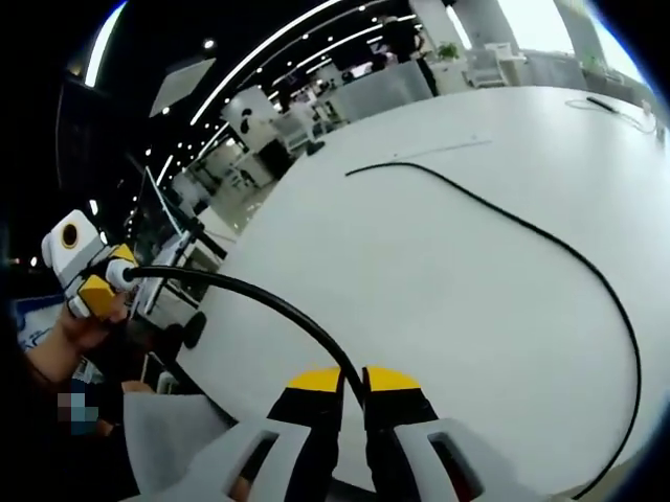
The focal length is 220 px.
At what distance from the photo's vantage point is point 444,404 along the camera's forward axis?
15.1cm

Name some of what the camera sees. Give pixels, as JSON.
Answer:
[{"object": "cable", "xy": [263, 294]}, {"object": "gland", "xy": [121, 276]}]

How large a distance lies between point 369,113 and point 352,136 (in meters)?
0.283

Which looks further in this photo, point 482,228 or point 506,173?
point 506,173

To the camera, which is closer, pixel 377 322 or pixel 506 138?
pixel 377 322

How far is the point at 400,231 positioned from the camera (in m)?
0.321

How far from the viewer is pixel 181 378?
0.721 metres

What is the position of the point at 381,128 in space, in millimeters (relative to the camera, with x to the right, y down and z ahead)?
(137, -490, 709)

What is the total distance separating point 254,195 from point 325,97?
3.095 meters

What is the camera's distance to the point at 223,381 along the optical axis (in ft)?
0.968

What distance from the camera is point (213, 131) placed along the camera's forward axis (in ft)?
14.135

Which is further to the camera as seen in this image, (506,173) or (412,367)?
(506,173)

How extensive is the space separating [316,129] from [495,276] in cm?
314.1

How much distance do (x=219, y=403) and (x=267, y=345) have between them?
14.4 centimetres

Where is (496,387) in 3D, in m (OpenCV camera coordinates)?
(0.132, 0.110, 0.135)

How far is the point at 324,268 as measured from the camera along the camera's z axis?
1.159 ft

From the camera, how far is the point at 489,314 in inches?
7.14

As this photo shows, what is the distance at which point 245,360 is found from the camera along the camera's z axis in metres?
0.305
